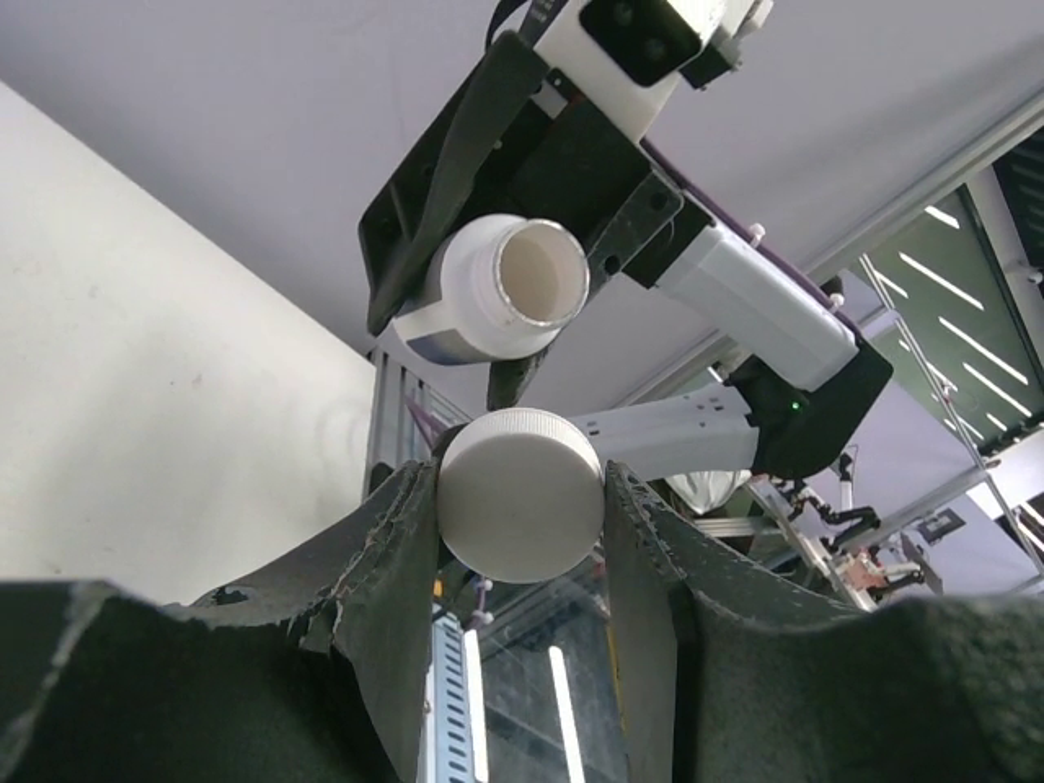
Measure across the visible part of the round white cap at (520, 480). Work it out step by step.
True span ≈ 4.0 cm
Edge pixels: (520, 408), (520, 583)
Span in pixels = 583 - 408 = 175 px
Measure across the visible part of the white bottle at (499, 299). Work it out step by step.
True span ≈ 4.9 cm
Edge pixels: (442, 245), (548, 345)
Span in pixels = √((548 - 442)² + (345 - 245)²) = 146 px
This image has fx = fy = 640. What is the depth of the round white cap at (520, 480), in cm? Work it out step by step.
Distance from the camera = focal length × true span / span in pixels = 640 × 4.0 / 175 = 14.6 cm
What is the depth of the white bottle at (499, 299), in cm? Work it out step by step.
Distance from the camera = focal length × true span / span in pixels = 640 × 4.9 / 146 = 21.5 cm
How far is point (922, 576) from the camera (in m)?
3.094
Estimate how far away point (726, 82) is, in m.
0.660
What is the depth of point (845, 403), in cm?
48.2
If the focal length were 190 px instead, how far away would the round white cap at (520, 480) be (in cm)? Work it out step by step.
Distance from the camera = focal length × true span / span in pixels = 190 × 4.0 / 175 = 4.3 cm
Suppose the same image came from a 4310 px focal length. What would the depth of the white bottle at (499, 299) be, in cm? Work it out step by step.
Distance from the camera = focal length × true span / span in pixels = 4310 × 4.9 / 146 = 144.7 cm
